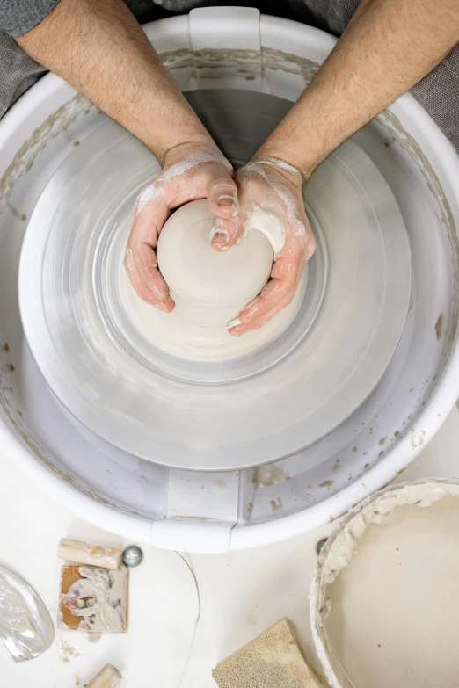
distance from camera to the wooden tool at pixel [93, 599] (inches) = 33.5
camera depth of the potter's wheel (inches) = 30.6
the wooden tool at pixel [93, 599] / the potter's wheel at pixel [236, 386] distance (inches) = 9.6
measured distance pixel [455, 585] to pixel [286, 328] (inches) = 10.1
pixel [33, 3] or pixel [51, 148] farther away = pixel [51, 148]
